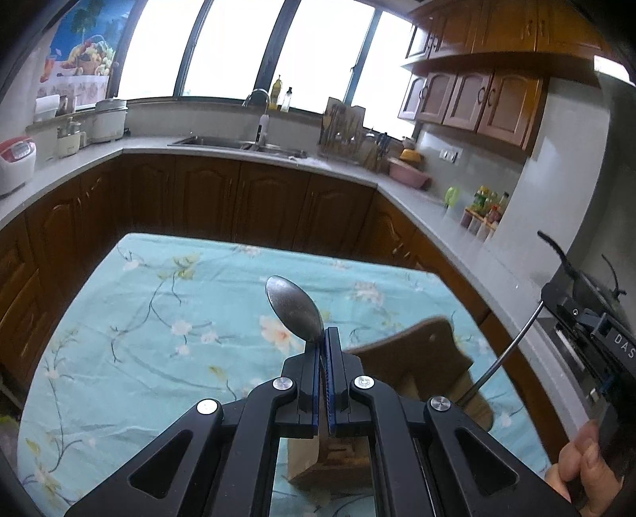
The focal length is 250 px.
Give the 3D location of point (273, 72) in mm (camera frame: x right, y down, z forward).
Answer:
(-351, -1446, 1323)

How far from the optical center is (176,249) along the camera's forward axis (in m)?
0.376

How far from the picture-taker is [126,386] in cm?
17.0

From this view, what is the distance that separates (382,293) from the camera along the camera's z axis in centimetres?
43.9

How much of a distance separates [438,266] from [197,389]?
2.443 ft

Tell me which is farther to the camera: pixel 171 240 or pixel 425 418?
pixel 171 240

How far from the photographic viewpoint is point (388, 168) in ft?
5.233

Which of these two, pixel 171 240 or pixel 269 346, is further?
pixel 171 240

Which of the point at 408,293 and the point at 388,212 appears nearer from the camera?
the point at 408,293

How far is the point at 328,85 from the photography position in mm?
1459

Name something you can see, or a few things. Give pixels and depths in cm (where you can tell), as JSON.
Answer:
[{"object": "floral tablecloth", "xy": [158, 318], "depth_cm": 25.7}, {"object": "metal spoon", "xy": [293, 309], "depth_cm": 10.5}, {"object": "brown wooden utensil holder", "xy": [413, 358]}]

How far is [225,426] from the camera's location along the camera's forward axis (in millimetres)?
60

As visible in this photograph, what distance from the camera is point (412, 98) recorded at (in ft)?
4.512

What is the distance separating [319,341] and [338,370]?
24mm

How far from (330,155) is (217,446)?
1589 millimetres

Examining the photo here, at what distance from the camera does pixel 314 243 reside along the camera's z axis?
1.367 metres

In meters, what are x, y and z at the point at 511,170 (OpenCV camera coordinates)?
(1.000, -0.532, 0.918)

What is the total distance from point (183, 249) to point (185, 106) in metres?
1.571
